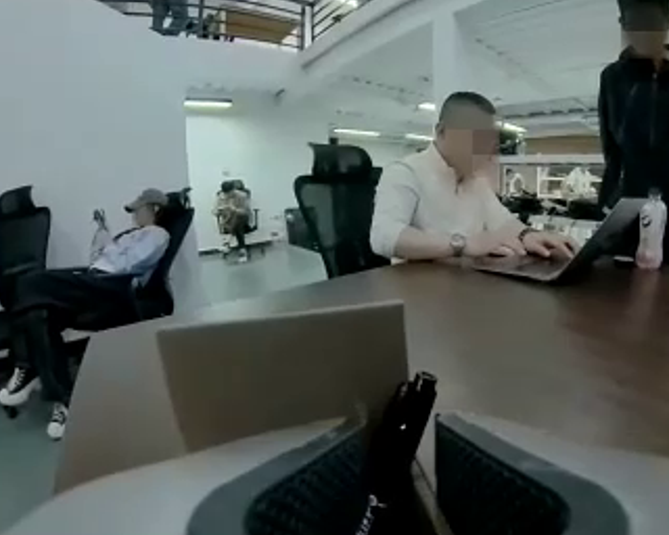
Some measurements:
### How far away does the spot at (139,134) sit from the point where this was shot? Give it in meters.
That's 1.921 meters.

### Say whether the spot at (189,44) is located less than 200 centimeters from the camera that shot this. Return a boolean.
false

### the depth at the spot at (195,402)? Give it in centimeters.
I'd say 9.9 centimeters.

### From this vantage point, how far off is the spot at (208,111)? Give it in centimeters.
It's about 428.3 centimeters away.

